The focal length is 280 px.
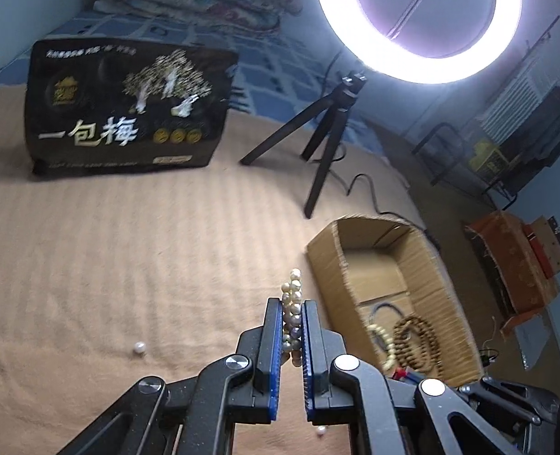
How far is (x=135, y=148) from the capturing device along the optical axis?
0.885 feet

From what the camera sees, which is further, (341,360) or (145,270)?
(145,270)

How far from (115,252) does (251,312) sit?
144 millimetres

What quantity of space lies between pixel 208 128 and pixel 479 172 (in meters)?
2.281

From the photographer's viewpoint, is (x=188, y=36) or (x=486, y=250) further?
(x=486, y=250)

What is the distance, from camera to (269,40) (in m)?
0.961

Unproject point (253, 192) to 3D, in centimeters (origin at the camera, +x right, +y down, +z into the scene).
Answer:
(-3.4, -4.6, 36.7)

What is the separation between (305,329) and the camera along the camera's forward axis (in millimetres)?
97

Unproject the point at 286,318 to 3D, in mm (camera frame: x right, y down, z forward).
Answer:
(2, 38, 113)

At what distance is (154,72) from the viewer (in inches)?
9.14

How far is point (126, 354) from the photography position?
7.34 inches

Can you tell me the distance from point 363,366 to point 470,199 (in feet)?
8.488

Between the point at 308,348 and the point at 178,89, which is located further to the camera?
the point at 178,89

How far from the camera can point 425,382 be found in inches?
2.45

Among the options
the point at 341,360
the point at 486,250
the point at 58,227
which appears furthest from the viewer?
the point at 486,250

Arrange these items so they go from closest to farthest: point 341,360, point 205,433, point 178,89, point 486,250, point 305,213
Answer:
point 205,433 < point 341,360 < point 178,89 < point 305,213 < point 486,250

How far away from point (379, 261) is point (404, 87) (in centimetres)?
181.4

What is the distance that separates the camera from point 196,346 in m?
0.219

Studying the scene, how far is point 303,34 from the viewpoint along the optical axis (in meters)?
1.319

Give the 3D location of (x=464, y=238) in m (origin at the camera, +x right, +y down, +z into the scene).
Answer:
(1.138, 0.060, 1.469)

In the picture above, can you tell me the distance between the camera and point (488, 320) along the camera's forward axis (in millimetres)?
1089

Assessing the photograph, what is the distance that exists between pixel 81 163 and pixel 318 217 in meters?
0.316

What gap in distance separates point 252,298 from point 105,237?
0.160 meters
